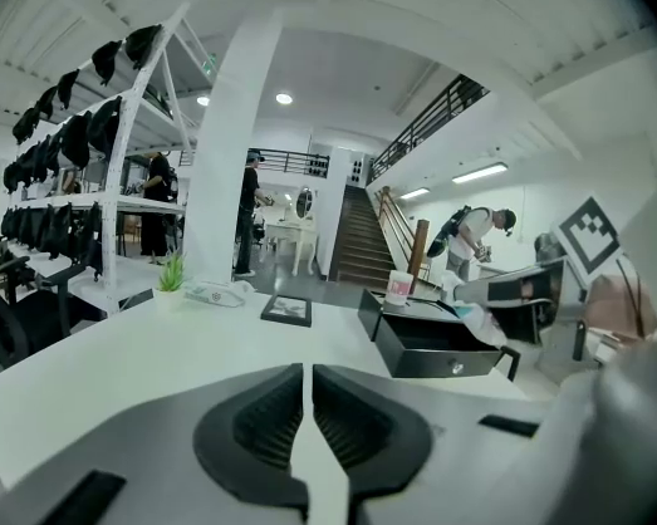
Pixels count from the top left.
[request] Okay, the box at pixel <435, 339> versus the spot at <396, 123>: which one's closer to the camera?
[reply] I'd say the box at pixel <435, 339>.
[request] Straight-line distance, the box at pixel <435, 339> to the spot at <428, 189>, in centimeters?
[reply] Around 508.9cm.
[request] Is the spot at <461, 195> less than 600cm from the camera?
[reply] Yep.
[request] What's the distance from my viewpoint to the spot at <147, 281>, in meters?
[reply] Approximately 0.739m.
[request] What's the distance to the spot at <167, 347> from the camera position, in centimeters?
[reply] Around 22.2cm.
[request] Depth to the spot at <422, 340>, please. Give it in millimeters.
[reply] Approximately 415mm.
